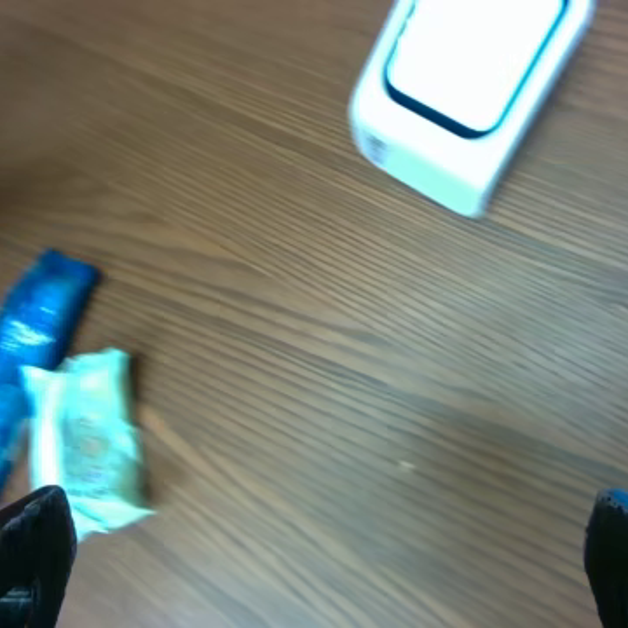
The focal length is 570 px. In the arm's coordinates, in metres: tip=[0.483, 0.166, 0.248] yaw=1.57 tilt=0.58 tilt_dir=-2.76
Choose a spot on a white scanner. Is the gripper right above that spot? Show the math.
White scanner: at (468, 54)
Where the gripper would land: (430, 412)
Offset right in the image ≈ 0.028 m
Offset up in the image ≈ 0.182 m
Image right, in the arm's axes = (cos(yaw), sin(yaw)) = (cos(1.57), sin(1.57)) = (0.001, 1.000)
Image up, in the arm's axes = (-sin(yaw), cos(yaw)) = (-1.000, 0.001)
Move = offset right * image right + offset up * image up = 0.028 * (0.001, 1.000) + 0.182 * (-1.000, 0.001) = (-0.182, 0.028) m
Goal = tip + move = (0.483, 0.166) + (-0.182, 0.028) = (0.301, 0.194) m
Distance to move = sqrt((-0.182)^2 + 0.028^2) = 0.184 m
Lined up (within 0.02 m)? 0.184 >= 0.02, so no
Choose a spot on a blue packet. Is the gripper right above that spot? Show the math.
Blue packet: at (27, 339)
Where the gripper would land: (430, 412)
Offset right in the image ≈ -0.268 m
Offset up in the image ≈ 0.046 m
Image right, in the arm's axes = (cos(yaw), sin(yaw)) = (cos(1.57), sin(1.57)) = (0.001, 1.000)
Image up, in the arm's axes = (-sin(yaw), cos(yaw)) = (-1.000, 0.001)
Move = offset right * image right + offset up * image up = -0.268 * (0.001, 1.000) + 0.046 * (-1.000, 0.001) = (-0.046, -0.268) m
Goal = tip + move = (0.483, 0.166) + (-0.046, -0.268) = (0.437, -0.102) m
Distance to move = sqrt((-0.046)^2 + (-0.268)^2) = 0.272 m
Lined up (within 0.02 m)? 0.272 >= 0.02, so no
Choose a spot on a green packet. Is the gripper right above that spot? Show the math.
Green packet: at (84, 452)
Where the gripper would land: (430, 412)
Offset right in the image ≈ -0.214 m
Offset up in the image ≈ -0.027 m
Image right, in the arm's axes = (cos(yaw), sin(yaw)) = (cos(1.57), sin(1.57)) = (0.001, 1.000)
Image up, in the arm's axes = (-sin(yaw), cos(yaw)) = (-1.000, 0.001)
Move = offset right * image right + offset up * image up = -0.214 * (0.001, 1.000) + (-0.027) * (-1.000, 0.001) = (0.027, -0.214) m
Goal = tip + move = (0.483, 0.166) + (0.027, -0.214) = (0.510, -0.048) m
Distance to move = sqrt(0.027^2 + (-0.214)^2) = 0.216 m
Lined up (within 0.02 m)? 0.216 >= 0.02, so no
